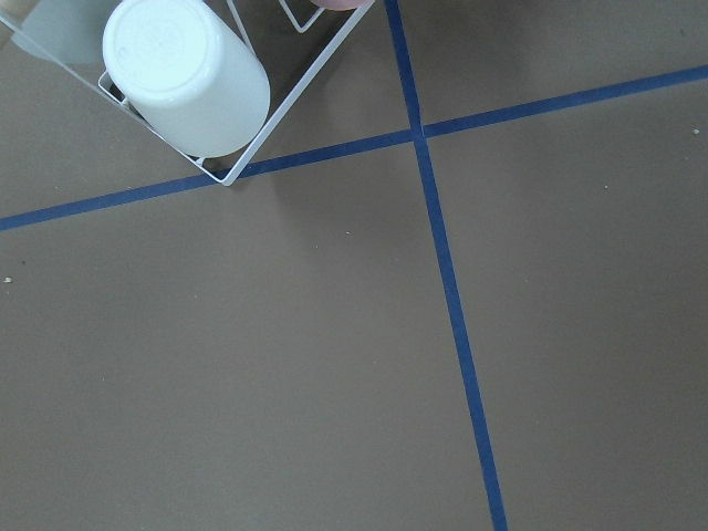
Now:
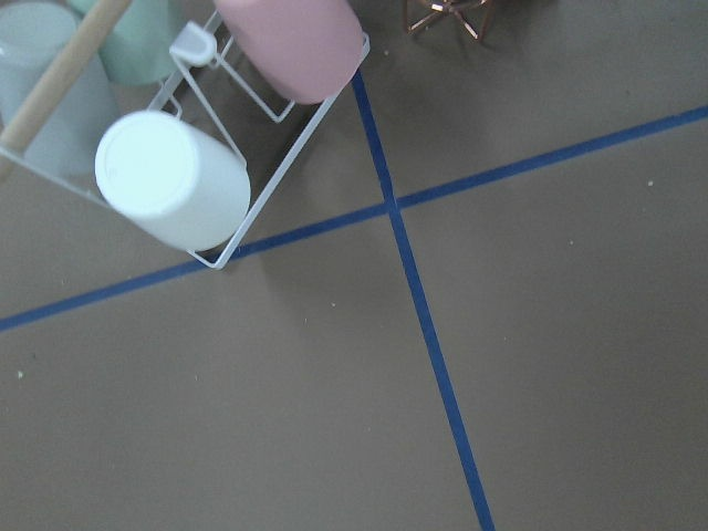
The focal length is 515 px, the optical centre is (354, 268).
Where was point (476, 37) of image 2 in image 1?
out of view
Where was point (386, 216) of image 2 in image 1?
[411, 144]
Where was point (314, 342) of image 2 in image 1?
[323, 272]
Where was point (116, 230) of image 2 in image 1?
[118, 137]
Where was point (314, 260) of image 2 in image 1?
[329, 186]
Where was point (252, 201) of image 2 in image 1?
[269, 114]
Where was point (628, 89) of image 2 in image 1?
[684, 27]
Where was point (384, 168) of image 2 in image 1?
[412, 92]
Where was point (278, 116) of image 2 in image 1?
[301, 26]
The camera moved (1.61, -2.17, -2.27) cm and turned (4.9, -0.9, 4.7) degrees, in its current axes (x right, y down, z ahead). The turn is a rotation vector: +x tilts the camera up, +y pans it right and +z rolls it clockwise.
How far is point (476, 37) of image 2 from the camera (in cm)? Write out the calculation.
In image 1: out of view, so can't triangulate
Depth by eye ≈ 43.1 cm
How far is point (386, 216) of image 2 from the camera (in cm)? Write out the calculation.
In image 1: (411, 144)
Lens distortion: small
Corrected for the turn = (411, 144) rotated by (-4.9, 0.9, -4.7) degrees = (410, 185)
Shift in y = 185 − 216 = -31 px
Pixels from centre = 185 − 268 = -83 px
Depth = (focal length × move down − pixels from centre × move ahead) ÷ shift = (515 × (-2.17) − (-83) × (-2.27)) ÷ (-31) = (-1117.55 − 188.41) ÷ (-31) = -1305.96 ÷ (-31) = 42.1 cm
